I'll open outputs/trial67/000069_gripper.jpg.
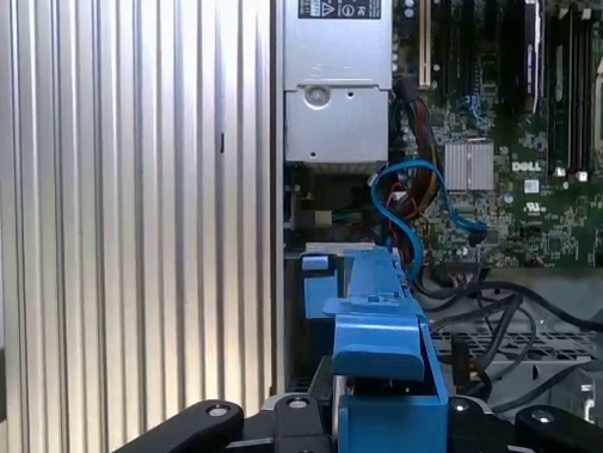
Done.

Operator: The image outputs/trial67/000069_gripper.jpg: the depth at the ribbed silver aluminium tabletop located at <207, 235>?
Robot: 46.0 centimeters
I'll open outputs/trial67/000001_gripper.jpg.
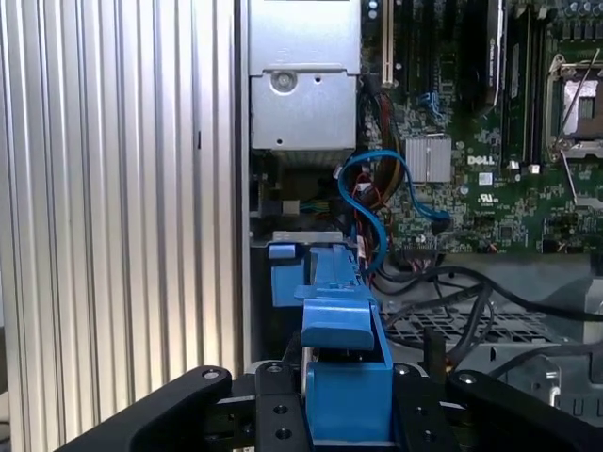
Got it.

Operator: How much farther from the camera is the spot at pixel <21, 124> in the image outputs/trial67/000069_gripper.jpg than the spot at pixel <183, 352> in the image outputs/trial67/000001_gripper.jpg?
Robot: 7.2 centimeters
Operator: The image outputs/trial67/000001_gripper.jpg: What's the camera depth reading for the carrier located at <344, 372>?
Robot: 10.4 centimeters
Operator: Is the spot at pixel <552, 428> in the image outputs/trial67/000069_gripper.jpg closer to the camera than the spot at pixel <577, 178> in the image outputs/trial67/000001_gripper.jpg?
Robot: yes
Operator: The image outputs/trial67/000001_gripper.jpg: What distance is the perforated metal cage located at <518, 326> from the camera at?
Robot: 33.5 centimeters
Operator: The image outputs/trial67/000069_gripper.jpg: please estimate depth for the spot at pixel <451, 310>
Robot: 43.7 centimeters
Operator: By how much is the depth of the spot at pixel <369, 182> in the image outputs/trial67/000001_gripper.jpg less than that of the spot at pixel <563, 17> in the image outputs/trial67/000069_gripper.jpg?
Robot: 7.5 centimeters
